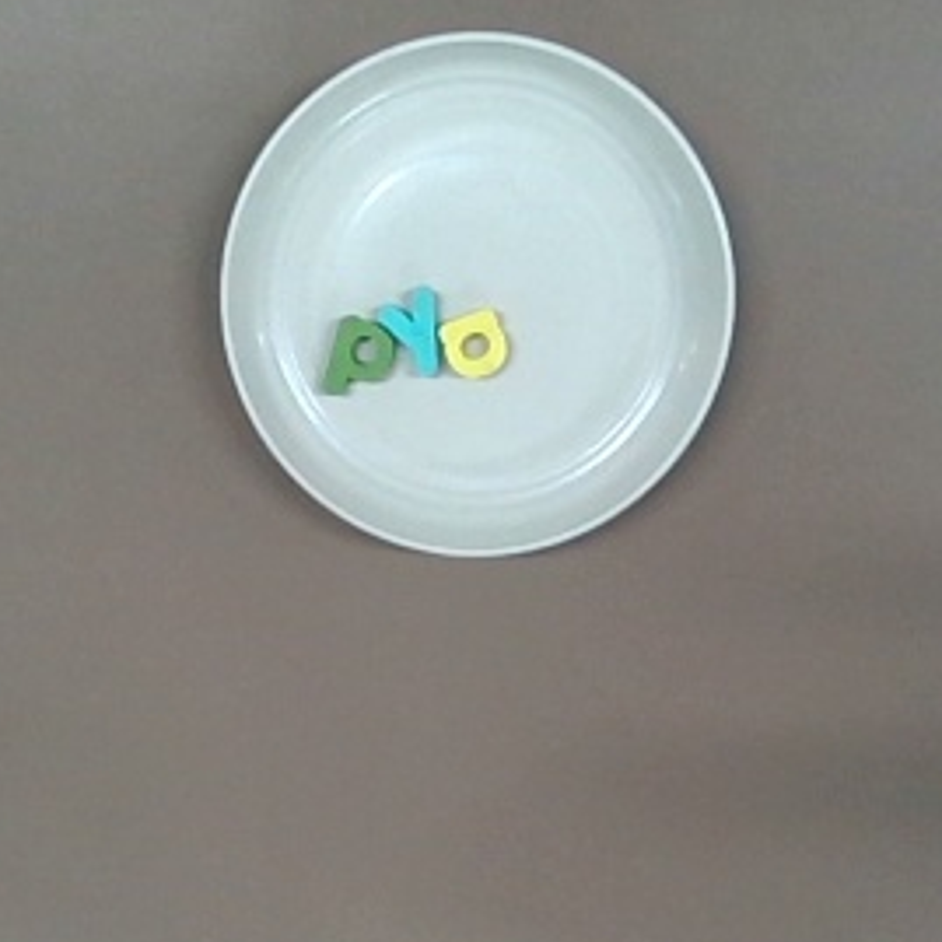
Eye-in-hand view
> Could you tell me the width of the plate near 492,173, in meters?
0.197
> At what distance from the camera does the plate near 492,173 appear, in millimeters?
526
